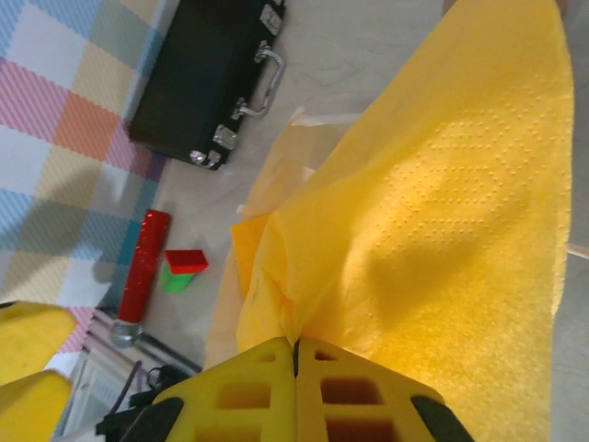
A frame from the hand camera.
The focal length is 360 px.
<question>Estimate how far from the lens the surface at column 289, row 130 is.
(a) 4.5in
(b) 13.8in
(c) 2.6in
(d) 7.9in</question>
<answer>d</answer>
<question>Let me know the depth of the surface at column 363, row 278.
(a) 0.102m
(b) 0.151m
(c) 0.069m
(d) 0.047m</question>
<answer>a</answer>
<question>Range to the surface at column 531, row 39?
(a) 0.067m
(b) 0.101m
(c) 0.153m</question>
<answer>b</answer>
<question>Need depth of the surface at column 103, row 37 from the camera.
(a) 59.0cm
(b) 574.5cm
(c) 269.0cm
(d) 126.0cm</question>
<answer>a</answer>
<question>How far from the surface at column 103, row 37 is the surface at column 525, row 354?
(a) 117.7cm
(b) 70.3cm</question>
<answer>b</answer>
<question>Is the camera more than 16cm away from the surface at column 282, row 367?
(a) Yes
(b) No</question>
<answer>b</answer>
